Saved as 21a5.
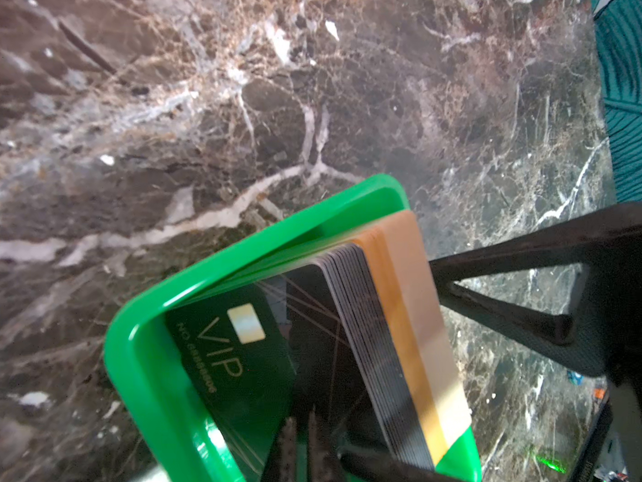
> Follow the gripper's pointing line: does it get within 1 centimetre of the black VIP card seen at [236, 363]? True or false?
false
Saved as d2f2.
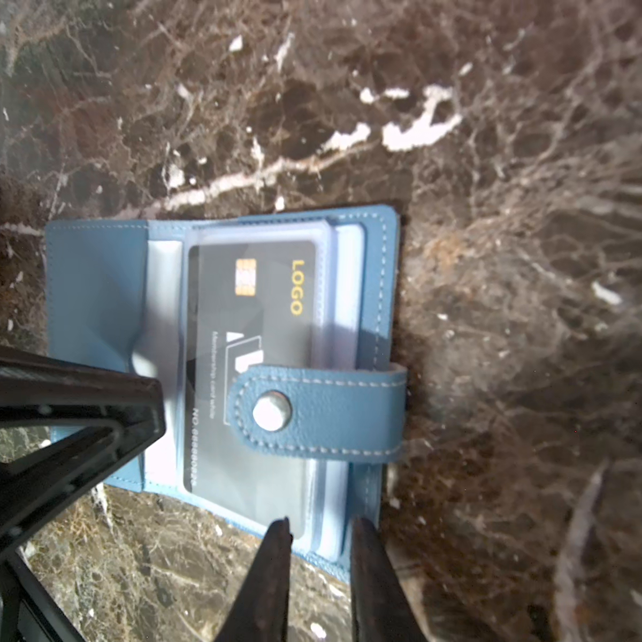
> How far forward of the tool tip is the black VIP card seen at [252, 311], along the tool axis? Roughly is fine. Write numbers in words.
five centimetres
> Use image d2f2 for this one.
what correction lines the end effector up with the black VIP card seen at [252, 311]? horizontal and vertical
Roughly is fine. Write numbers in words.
two centimetres left, four centimetres up
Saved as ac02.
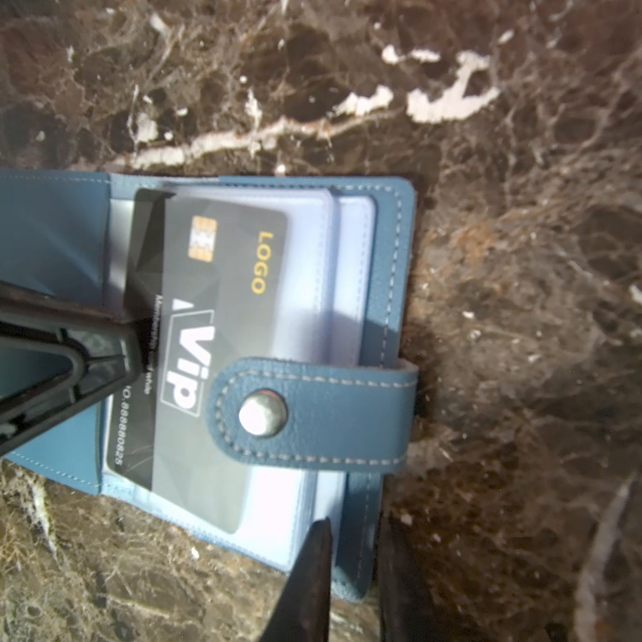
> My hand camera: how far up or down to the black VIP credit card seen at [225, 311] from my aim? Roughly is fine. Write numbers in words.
five centimetres up
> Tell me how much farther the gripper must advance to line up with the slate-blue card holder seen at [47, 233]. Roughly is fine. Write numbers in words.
seven centimetres
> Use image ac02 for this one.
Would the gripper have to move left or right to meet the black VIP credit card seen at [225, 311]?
left
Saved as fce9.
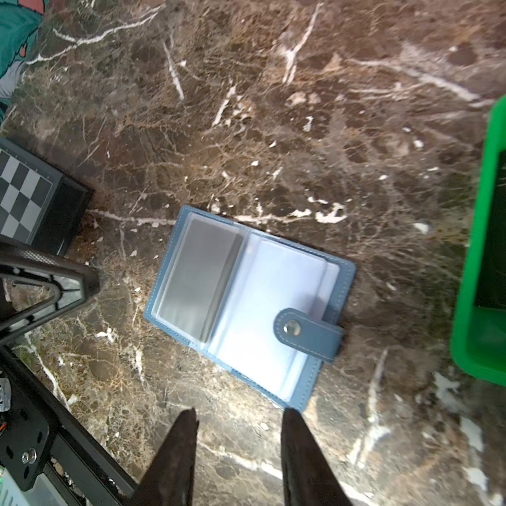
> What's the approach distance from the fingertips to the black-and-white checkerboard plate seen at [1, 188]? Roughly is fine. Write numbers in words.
thirty centimetres
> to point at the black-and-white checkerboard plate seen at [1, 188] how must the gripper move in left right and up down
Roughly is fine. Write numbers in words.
twenty-nine centimetres left, one centimetre up
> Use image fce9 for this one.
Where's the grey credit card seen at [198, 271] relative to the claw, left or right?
left
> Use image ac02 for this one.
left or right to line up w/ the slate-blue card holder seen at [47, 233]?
left
